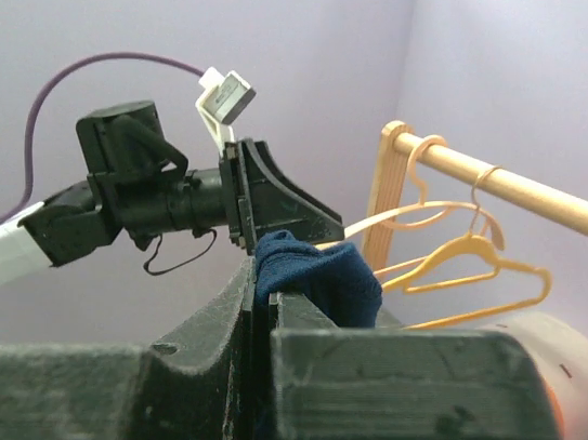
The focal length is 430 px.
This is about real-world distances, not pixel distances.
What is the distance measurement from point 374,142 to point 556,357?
572 millimetres

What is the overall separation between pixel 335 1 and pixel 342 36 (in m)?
0.07

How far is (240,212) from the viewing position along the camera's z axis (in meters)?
0.36

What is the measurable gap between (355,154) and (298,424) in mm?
998

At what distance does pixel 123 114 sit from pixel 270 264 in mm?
280

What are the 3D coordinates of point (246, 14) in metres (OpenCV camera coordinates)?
(-0.085, -0.366, 0.750)

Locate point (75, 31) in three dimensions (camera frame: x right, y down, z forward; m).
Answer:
(-0.334, -0.288, 0.635)

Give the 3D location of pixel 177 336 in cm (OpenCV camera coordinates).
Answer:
(-2.2, 2.2, 8.0)

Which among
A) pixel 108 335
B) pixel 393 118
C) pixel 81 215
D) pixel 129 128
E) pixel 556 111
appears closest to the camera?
pixel 129 128

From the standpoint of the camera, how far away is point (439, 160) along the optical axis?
0.51m

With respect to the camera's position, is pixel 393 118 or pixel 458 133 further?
pixel 393 118

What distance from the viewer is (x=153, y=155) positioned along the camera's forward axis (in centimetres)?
37.4

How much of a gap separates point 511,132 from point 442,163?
0.35 metres

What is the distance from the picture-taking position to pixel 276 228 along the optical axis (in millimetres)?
367

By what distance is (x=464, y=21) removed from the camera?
81.7 centimetres

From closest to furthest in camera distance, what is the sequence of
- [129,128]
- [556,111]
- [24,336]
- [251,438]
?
1. [251,438]
2. [129,128]
3. [556,111]
4. [24,336]

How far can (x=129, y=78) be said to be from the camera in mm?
712

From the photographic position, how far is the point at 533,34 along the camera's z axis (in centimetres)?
71.0

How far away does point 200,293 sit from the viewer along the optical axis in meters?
0.94

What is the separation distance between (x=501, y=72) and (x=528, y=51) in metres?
0.06

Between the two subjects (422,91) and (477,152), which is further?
(422,91)

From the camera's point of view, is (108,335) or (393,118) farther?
(393,118)

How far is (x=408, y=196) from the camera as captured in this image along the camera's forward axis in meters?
1.02
